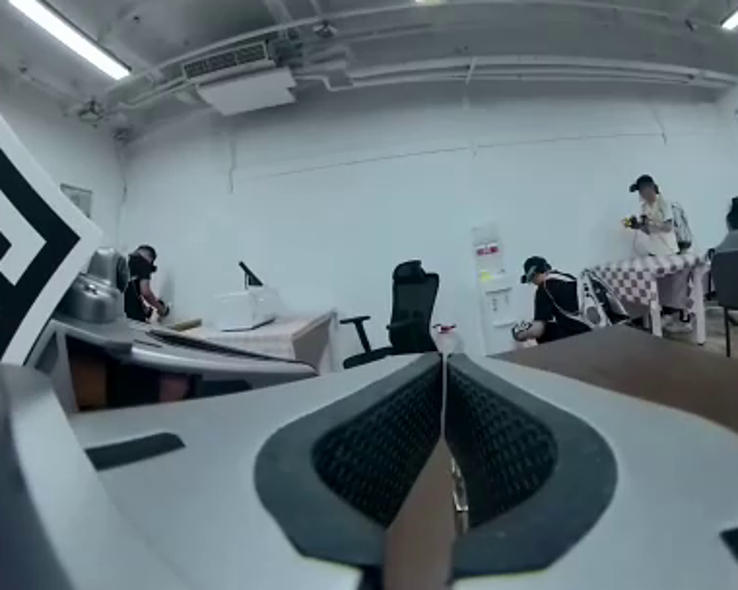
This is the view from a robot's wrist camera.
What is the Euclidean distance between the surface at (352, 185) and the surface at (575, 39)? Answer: 294.7cm
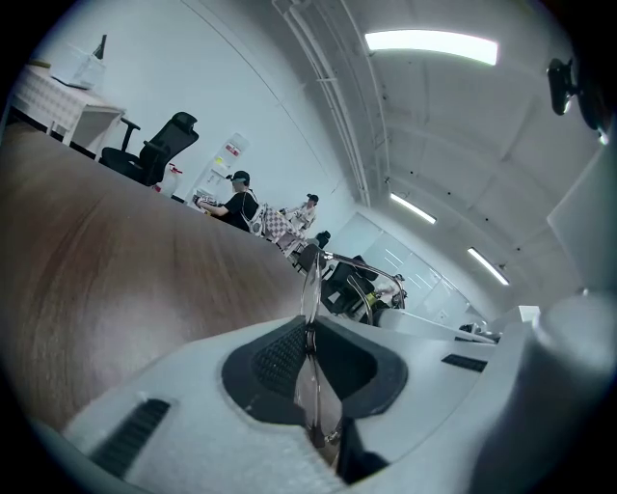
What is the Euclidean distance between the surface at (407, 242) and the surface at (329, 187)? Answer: 269.9cm
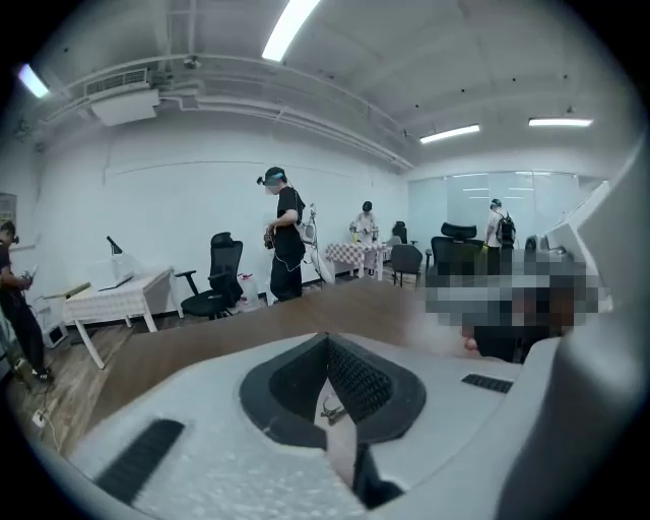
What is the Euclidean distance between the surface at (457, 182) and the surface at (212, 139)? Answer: 497.2cm
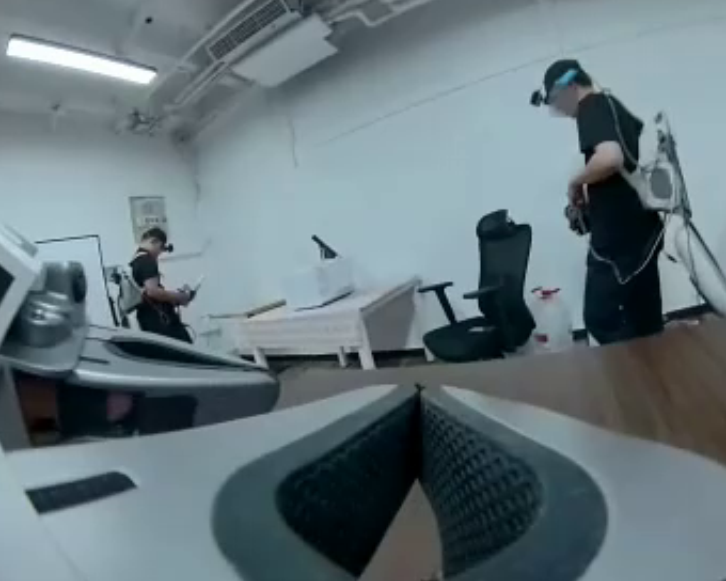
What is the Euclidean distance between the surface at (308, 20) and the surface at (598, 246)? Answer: 248.6cm
